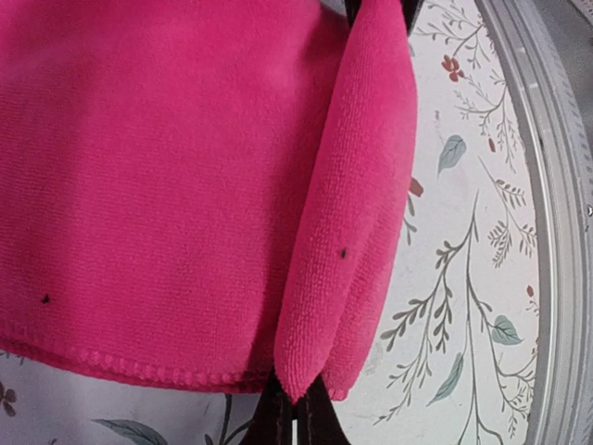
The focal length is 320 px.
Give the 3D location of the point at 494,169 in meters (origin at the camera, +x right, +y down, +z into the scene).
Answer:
(0.110, -0.027, 0.148)

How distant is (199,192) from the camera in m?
0.087

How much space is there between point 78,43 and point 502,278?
211 millimetres

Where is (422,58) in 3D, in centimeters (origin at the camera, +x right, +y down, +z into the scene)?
(6.9, -8.5, 14.5)

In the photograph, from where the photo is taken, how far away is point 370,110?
0.287 ft

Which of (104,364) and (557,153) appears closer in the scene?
(104,364)

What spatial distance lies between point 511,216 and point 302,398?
148 mm

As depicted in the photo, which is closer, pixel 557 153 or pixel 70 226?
pixel 70 226

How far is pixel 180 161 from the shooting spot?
0.086 metres

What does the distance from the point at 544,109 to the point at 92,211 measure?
28.7cm

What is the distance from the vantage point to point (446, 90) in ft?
0.480

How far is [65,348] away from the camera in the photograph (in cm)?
6.7

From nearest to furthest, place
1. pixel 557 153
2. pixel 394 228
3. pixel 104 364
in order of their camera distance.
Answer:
pixel 104 364
pixel 394 228
pixel 557 153

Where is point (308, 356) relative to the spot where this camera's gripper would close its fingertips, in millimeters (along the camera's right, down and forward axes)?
(3, -17, -18)

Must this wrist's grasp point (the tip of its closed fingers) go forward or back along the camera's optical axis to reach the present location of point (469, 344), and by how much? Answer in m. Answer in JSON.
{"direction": "forward", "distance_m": 0.032}

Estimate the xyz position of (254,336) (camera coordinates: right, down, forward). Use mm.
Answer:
(-11, 34, 86)

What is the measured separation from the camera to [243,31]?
0.096 m

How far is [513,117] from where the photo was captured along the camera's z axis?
16.5 centimetres

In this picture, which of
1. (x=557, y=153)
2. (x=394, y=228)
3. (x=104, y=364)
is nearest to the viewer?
(x=104, y=364)

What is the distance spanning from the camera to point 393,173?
9.1 centimetres

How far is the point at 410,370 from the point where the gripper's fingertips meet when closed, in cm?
5.3

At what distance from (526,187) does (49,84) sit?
0.777ft

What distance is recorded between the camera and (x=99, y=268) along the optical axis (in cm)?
7.5

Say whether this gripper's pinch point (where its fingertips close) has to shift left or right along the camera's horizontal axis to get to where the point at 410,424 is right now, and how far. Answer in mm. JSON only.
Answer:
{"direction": "right", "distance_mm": 50}

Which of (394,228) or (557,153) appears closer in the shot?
(394,228)

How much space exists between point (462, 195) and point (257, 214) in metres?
0.103
